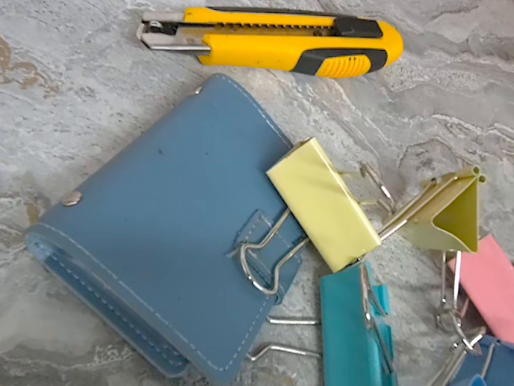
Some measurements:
Q: From the camera's view, would pushing the blue clip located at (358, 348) on its right side make it slide toward the blue wallet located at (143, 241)?
A: Yes
Q: To swap the places of the blue clip and the blue wallet, which way in the image must the blue clip move, left or right?
A: Left
